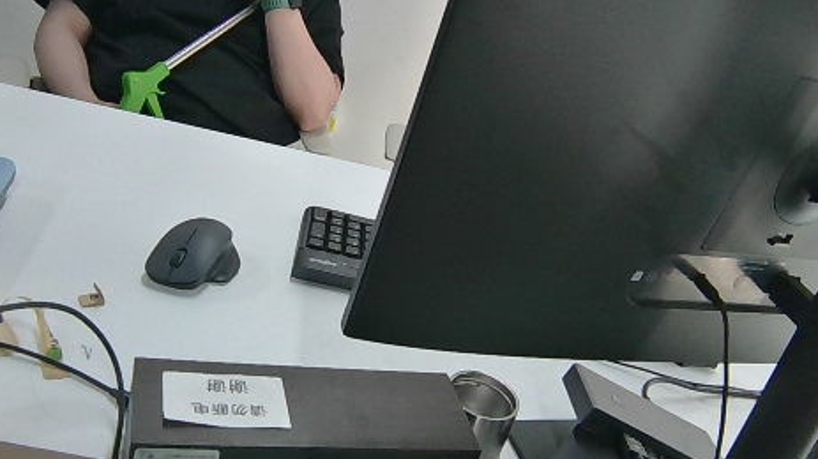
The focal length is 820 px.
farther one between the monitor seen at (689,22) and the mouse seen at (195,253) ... the mouse
